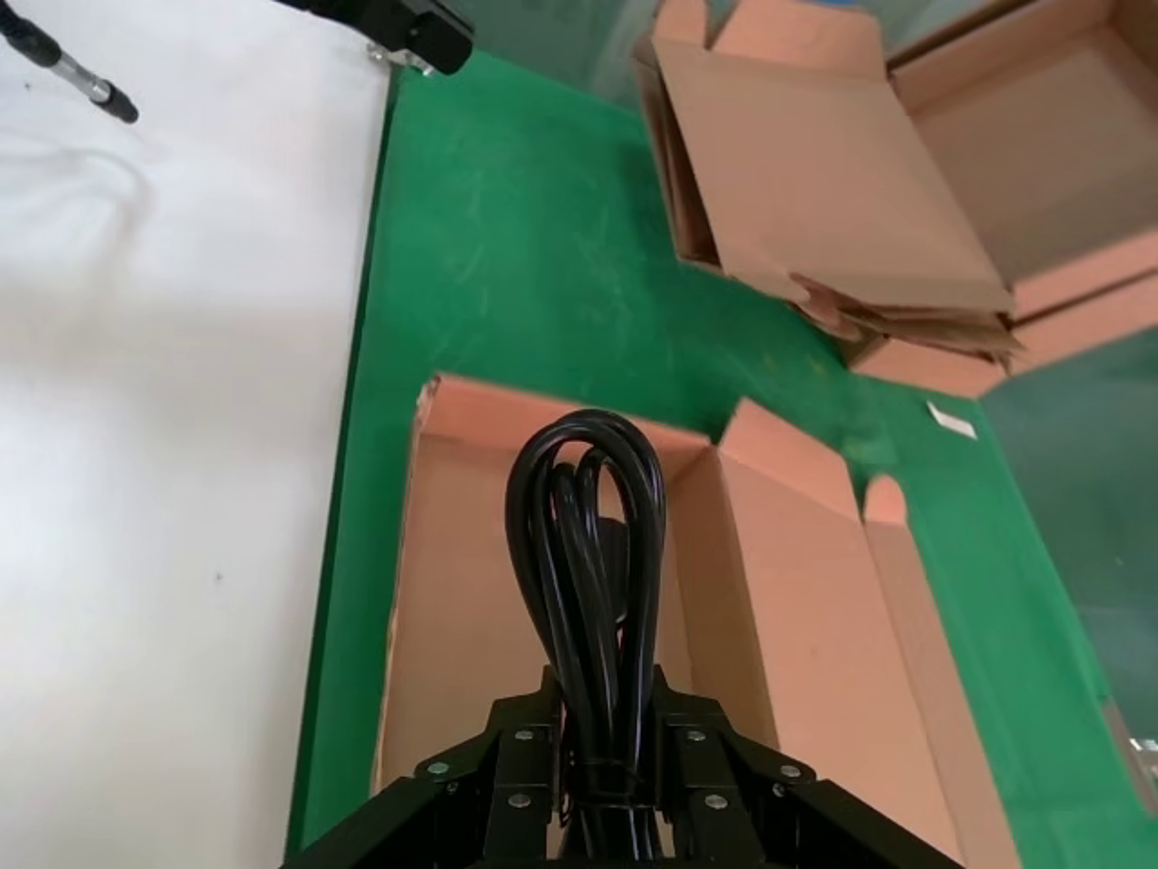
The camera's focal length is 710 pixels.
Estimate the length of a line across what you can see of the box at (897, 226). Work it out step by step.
Physical size ≈ 29.0 cm
Endpoints: (897, 57), (897, 379)
Size in pixels = 379 - 57 = 322 px
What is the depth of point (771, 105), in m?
0.54
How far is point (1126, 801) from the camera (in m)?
0.49
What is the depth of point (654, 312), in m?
0.56
